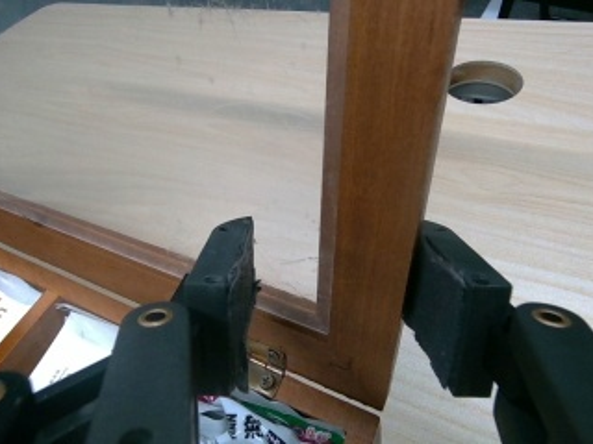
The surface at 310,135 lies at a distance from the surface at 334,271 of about 19.1 centimeters.
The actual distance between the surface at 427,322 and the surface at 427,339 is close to 0.4 centimeters.
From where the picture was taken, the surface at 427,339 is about 8.3 centimeters away.
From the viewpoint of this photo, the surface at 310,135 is 26.5 centimeters away.
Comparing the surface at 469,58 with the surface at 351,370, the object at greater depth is the surface at 469,58.
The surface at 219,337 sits 7.5 centimeters from the camera.
